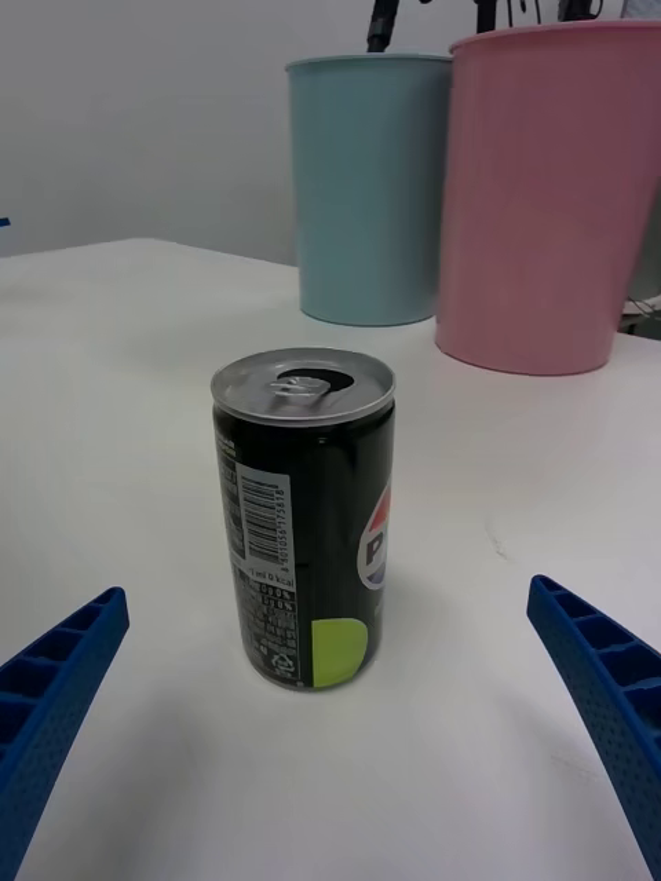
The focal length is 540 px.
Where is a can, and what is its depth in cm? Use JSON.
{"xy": [303, 515], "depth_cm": 14.6}
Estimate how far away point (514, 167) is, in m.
0.359
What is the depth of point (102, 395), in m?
0.395
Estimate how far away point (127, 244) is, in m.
0.952
